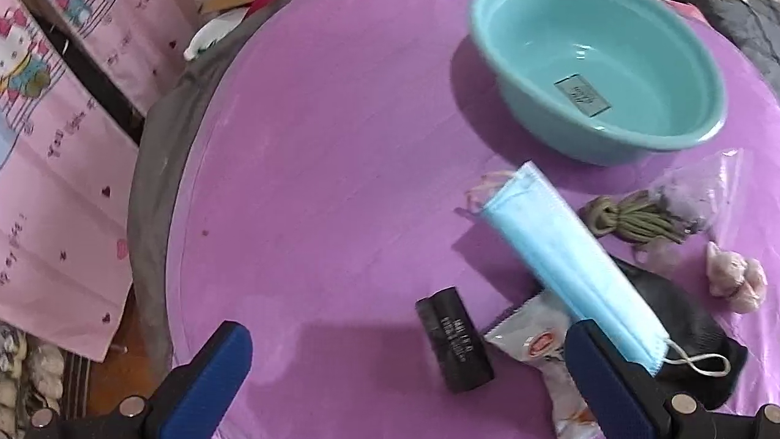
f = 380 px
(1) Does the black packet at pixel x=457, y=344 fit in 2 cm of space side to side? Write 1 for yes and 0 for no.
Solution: 0
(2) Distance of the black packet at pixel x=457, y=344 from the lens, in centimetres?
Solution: About 25.2 cm.
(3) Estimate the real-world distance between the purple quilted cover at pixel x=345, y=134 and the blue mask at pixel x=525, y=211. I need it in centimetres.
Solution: About 21.0 cm.
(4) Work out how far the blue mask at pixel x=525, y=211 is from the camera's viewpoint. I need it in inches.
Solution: About 8.8 in.
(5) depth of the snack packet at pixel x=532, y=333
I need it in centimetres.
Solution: About 23.9 cm.
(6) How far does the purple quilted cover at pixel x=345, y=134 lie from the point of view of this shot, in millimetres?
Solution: About 365 mm.
